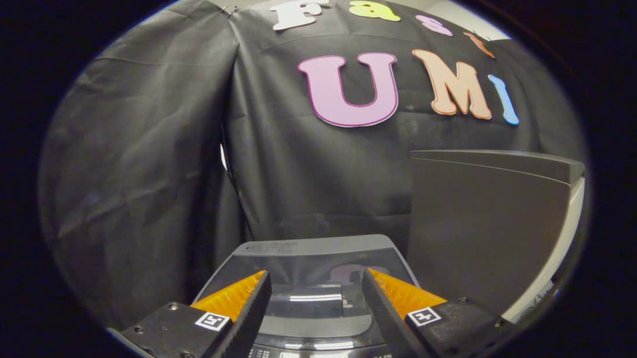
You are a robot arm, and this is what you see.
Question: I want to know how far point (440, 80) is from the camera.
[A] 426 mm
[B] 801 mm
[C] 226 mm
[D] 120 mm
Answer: [A] 426 mm

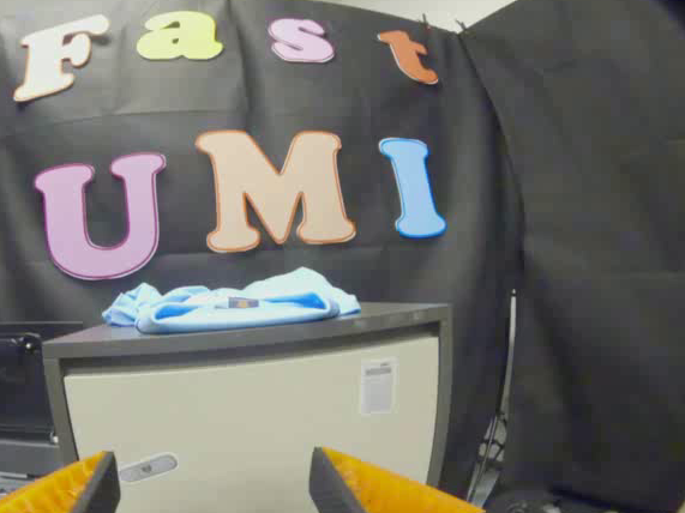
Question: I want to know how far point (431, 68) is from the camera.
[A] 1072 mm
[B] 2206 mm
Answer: [A] 1072 mm

